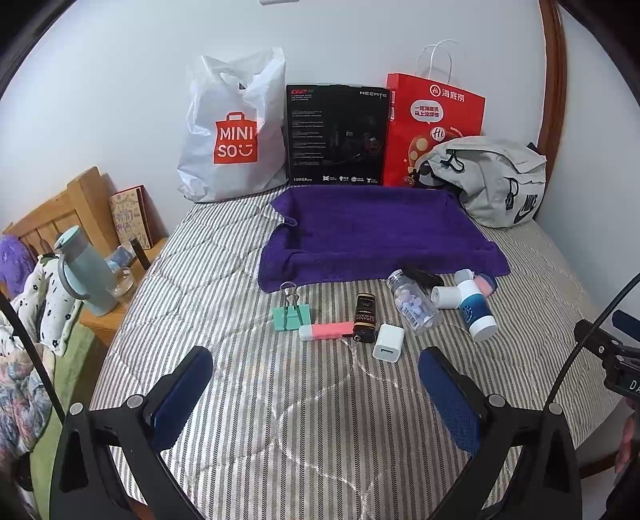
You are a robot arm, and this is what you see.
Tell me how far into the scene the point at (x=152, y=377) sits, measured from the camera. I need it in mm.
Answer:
Close to 219 mm.
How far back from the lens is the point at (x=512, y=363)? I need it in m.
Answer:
It's roughly 0.216 m from the lens.
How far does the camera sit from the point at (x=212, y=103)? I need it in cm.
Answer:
Looks like 35.1 cm.
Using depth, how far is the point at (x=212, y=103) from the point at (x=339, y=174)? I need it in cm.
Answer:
The distance is about 31.6 cm.
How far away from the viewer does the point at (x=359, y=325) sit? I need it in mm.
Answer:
Depth: 246 mm.
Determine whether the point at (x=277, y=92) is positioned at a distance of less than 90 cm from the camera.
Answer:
yes
